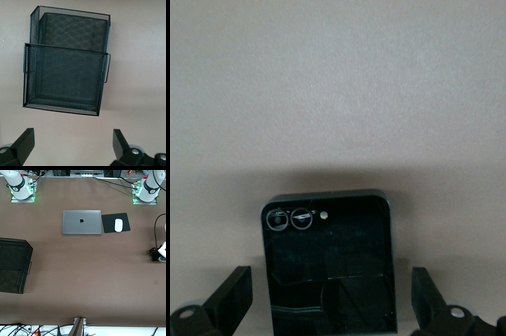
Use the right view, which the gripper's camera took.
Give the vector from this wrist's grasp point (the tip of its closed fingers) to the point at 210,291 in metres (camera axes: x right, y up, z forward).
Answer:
(-0.075, -0.012, 0.004)

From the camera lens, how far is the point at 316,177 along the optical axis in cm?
15.6

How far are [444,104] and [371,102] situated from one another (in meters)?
0.04

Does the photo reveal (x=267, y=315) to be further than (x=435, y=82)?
Yes

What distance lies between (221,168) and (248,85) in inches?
1.94

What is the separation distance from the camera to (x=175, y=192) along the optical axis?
162 millimetres

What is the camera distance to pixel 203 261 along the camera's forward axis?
0.17 m

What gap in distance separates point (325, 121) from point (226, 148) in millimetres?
59

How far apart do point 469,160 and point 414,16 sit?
3.32 inches

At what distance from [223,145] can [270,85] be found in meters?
0.04

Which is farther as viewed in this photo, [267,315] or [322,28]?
[267,315]

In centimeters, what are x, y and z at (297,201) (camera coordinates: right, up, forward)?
(-2.0, -1.7, 13.9)

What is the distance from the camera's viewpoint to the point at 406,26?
0.14 metres

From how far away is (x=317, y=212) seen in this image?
5.48 inches

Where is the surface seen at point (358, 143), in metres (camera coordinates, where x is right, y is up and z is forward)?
(0.011, 0.014, 0.153)

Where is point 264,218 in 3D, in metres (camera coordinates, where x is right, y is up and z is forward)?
(-0.038, -0.026, 0.141)

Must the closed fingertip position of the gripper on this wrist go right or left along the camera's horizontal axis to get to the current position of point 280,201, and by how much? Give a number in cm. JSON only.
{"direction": "left", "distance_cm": 2.6}

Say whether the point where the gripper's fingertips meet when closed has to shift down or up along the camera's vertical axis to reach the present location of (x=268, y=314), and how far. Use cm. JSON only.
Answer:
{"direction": "down", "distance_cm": 2.6}

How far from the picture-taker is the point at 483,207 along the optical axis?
0.502 ft

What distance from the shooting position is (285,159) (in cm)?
15.6

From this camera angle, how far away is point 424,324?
0.384 ft

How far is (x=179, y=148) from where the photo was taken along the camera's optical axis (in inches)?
6.24

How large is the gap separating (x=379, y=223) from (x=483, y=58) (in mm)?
105

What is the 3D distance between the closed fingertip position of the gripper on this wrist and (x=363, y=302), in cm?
2.8

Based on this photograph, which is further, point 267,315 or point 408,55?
point 267,315
